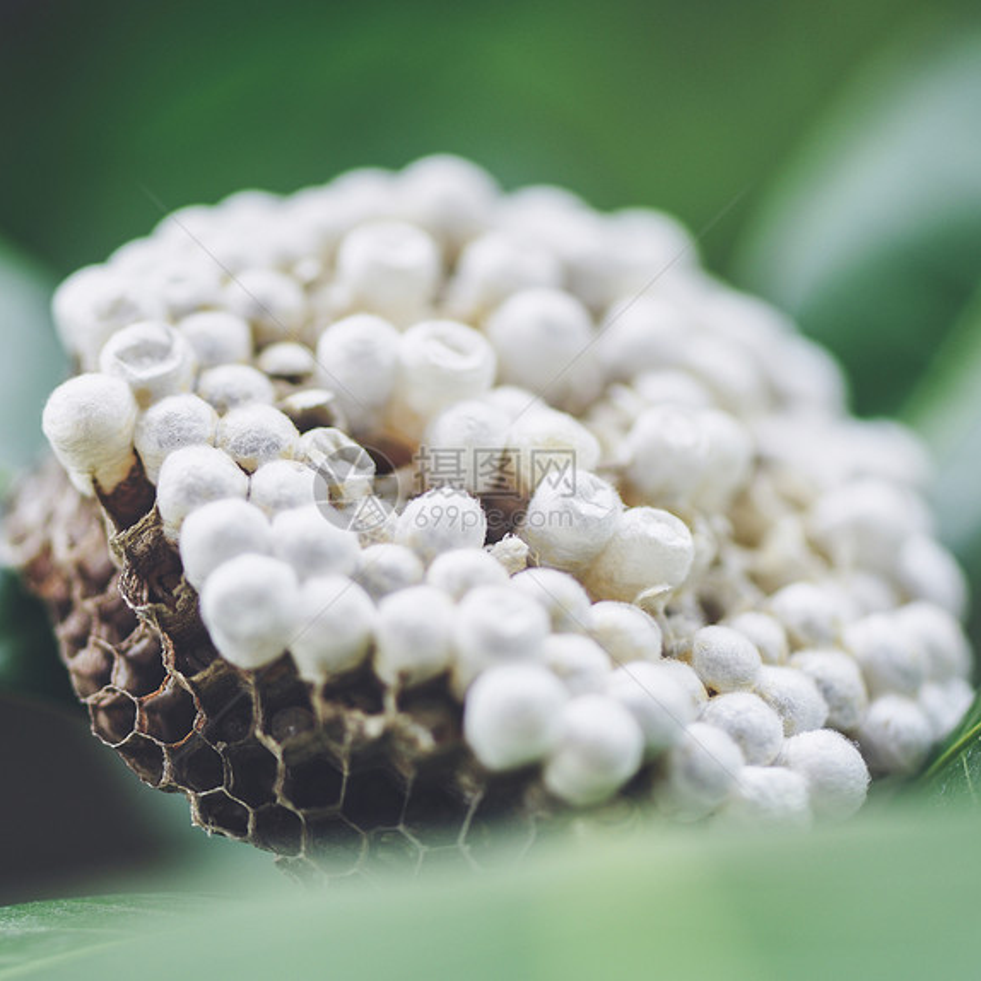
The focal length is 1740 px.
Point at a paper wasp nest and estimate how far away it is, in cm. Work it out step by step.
Pixel: (472, 527)
Edge pixels: (48, 431), (957, 629)
Size in the image = √((957 - 48)² + (629 - 431)²) = 930 px
Real size ≈ 4.8 cm
Distance = focal length · real size / size in the image = 1740 · 4.8 / 930 = 9.0 cm
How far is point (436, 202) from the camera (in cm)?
10.8
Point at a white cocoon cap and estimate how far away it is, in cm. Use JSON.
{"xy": [546, 346], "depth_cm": 9.7}
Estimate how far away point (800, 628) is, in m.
0.093
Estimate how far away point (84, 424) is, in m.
0.086
